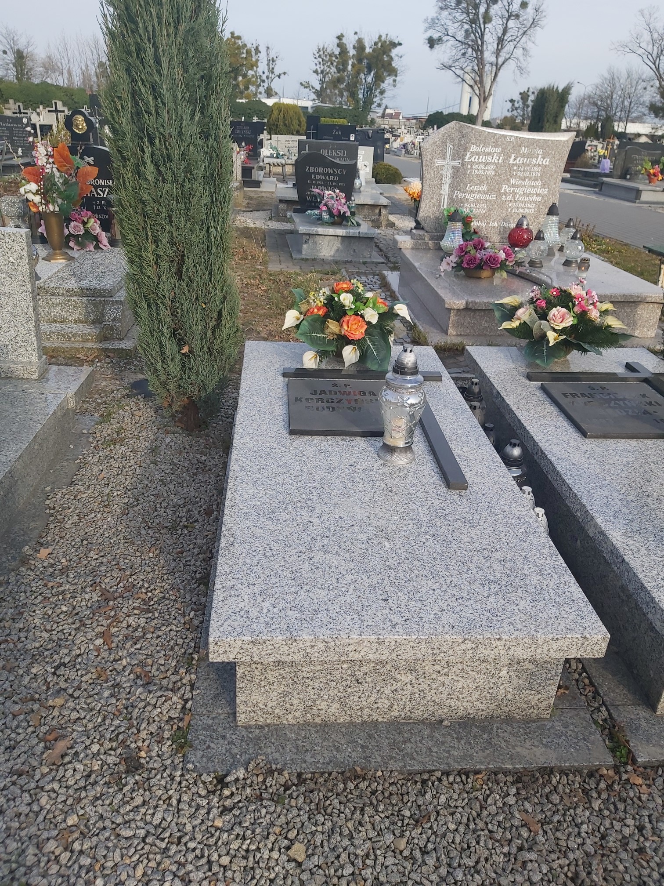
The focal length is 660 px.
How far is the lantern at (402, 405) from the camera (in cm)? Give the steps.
Edge pixels: (405, 346), (400, 464)
Actual span ≈ 37.9 cm
Span in pixels = √((405 - 400)² + (464 - 346)²) = 118 px
Distance from the camera = focal length · actual span / span in pixels = 660 · 37.9 / 118 = 212.0 cm
